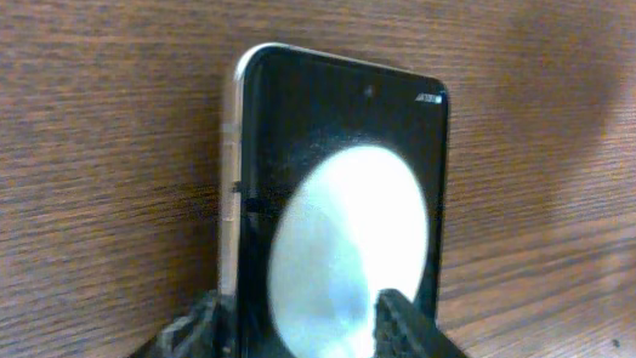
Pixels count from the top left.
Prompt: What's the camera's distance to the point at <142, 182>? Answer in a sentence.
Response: Relative to the camera, the point at <142, 182> sits at a depth of 8.7 centimeters.

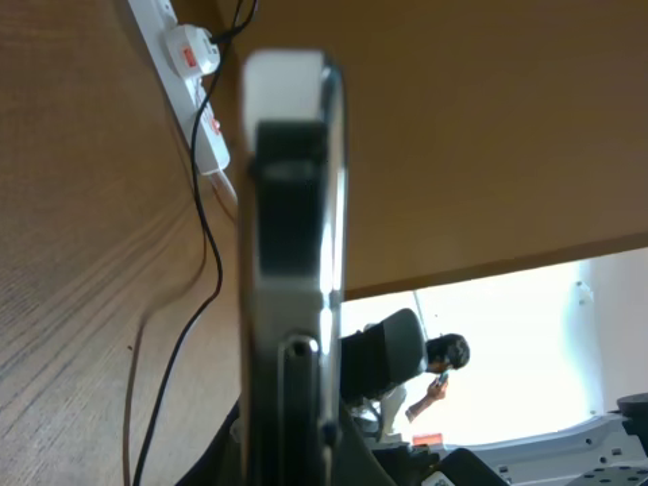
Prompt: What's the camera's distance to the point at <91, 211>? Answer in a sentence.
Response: Relative to the camera, the point at <91, 211> sits at a depth of 28.3 centimeters.

